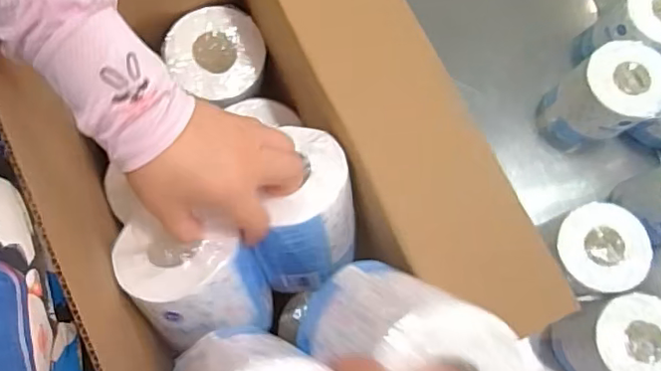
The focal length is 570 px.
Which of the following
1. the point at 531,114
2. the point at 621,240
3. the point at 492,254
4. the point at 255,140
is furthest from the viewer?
the point at 531,114

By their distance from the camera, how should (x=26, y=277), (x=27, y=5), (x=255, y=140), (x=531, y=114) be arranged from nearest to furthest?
(x=26, y=277) < (x=27, y=5) < (x=255, y=140) < (x=531, y=114)

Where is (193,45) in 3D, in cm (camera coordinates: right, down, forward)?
(-14.0, -14.3, 57.2)

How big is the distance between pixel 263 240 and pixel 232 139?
0.281ft

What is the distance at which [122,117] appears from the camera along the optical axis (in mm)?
340

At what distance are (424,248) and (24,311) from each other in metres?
0.381

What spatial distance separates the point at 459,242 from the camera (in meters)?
0.539

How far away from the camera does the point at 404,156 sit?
1.852ft

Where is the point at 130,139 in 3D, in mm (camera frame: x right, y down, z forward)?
(-125, -29, 346)

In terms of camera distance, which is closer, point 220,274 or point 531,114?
point 220,274

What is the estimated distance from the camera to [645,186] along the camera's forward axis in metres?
0.759

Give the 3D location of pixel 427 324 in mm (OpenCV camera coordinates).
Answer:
(51, 75, 319)

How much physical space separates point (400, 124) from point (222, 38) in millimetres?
198

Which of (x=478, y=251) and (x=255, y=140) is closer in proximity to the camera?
(x=255, y=140)

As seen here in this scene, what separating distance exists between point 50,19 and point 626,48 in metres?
0.685

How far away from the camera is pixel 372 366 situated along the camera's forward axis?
302mm

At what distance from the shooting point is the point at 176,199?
0.376 meters

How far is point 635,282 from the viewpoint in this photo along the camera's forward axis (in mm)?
686

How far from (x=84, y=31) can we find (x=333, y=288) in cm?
23.0

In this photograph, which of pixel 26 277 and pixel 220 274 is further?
pixel 220 274

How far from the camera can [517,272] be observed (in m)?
0.511

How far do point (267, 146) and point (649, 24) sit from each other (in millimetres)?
606

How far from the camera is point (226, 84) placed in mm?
555
